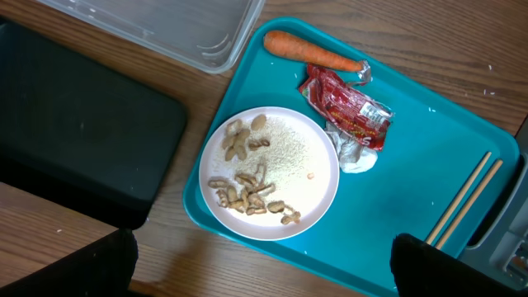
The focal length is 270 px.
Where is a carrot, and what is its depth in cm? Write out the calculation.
Location: (285, 44)
Edge pixels: (264, 38), (359, 69)
Apparent size = sqrt((359 - 264)^2 + (69 - 38)^2) = 100 px
True size: about 12.7 cm
Depth = focal length * true size / apparent size = 270 * 12.7 / 100 = 34.3 cm
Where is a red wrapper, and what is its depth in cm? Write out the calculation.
Location: (347, 107)
Edge pixels: (308, 79), (386, 135)
Apparent size = sqrt((386 - 308)^2 + (135 - 79)^2) = 96 px
True size: about 12.3 cm
Depth = focal length * true size / apparent size = 270 * 12.3 / 96 = 34.6 cm
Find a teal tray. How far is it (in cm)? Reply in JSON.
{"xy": [393, 199], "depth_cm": 39.3}
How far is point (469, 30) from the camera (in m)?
0.350
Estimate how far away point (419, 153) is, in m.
0.380
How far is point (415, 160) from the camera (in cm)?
38.2
